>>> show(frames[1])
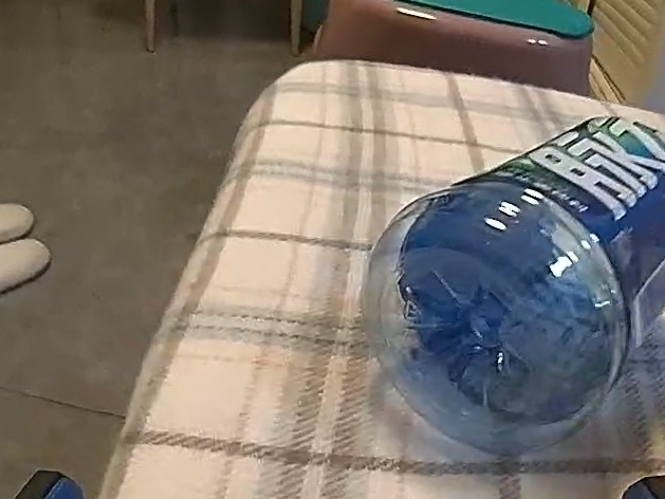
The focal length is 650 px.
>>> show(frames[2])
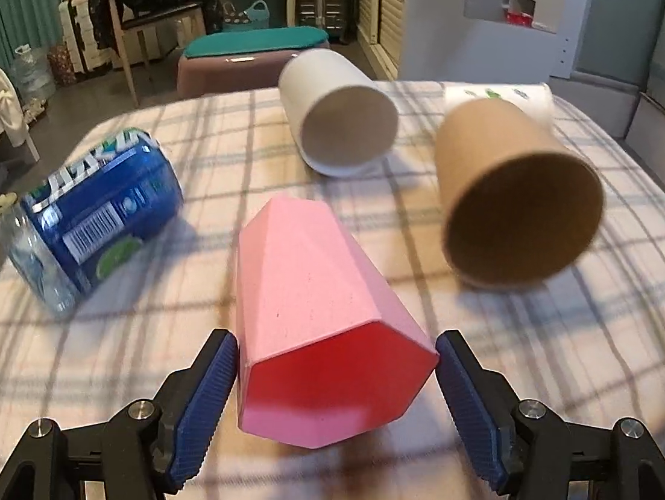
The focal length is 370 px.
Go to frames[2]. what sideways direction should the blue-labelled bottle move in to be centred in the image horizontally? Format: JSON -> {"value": "right"}
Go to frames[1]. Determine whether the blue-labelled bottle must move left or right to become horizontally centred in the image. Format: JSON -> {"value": "left"}
